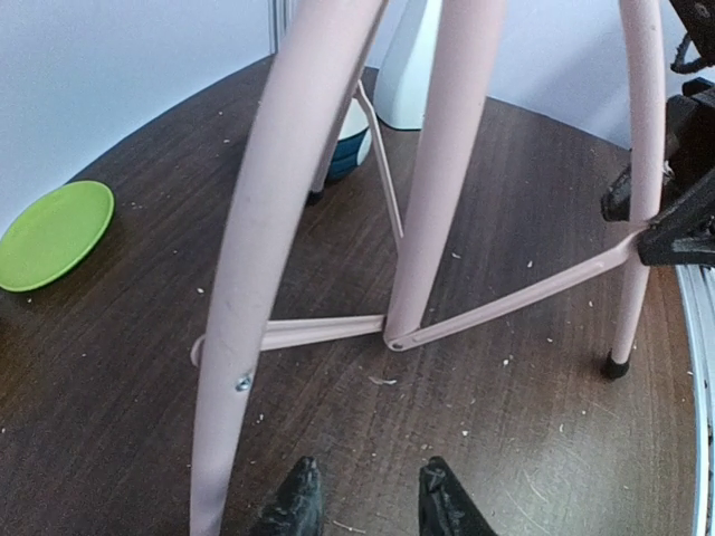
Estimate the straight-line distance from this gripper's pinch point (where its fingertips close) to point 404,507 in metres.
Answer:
0.118

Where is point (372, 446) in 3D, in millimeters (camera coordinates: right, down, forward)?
(3, 97, 206)

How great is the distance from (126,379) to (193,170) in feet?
0.797

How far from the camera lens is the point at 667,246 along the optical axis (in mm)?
128

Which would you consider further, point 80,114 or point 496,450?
point 80,114

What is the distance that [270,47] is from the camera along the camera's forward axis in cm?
64.9

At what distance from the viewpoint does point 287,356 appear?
24.0 cm

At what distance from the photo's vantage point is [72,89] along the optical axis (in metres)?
0.327

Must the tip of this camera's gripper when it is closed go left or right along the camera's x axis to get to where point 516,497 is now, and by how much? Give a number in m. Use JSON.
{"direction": "right", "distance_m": 0.088}

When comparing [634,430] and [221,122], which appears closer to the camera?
[634,430]

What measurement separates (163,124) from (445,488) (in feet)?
1.777

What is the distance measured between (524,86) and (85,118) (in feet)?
2.206

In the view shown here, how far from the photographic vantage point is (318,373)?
9.24 inches

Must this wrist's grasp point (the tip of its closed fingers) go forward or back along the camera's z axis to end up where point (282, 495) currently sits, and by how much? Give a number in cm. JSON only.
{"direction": "back", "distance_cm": 2.2}

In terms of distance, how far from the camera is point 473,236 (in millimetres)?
326

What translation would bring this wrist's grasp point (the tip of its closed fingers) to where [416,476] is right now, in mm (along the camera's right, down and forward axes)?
(27, 60, 102)

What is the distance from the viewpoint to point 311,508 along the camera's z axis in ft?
0.257

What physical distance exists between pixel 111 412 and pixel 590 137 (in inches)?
26.88

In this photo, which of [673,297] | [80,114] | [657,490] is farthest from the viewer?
[80,114]

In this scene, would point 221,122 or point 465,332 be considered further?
point 221,122

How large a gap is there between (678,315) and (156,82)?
28.31 inches

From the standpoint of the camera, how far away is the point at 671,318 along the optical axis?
0.279 meters

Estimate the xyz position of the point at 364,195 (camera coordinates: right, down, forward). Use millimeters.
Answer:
(-2, -80, 351)

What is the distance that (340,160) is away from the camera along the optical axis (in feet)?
1.067

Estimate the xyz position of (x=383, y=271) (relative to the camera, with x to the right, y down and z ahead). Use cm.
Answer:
(1.3, -0.6, 29.2)

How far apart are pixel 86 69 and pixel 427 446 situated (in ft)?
1.802

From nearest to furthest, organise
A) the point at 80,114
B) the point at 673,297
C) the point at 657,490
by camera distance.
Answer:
1. the point at 657,490
2. the point at 673,297
3. the point at 80,114
